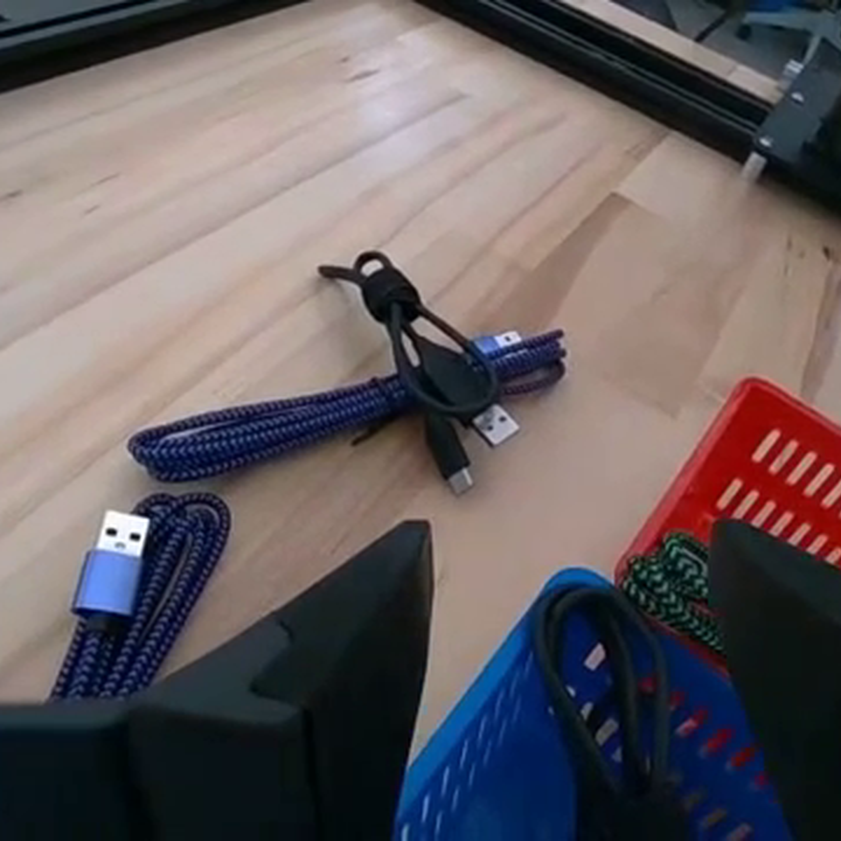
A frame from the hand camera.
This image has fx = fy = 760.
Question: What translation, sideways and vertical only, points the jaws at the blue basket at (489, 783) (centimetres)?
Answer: Left: 1.5 centimeters; down: 10.3 centimeters.

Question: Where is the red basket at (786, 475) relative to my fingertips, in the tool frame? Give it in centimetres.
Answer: Right: 8.6 centimeters; down: 5.0 centimeters; forward: 14.6 centimeters.

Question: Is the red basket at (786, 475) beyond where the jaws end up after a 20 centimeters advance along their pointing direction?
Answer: No.

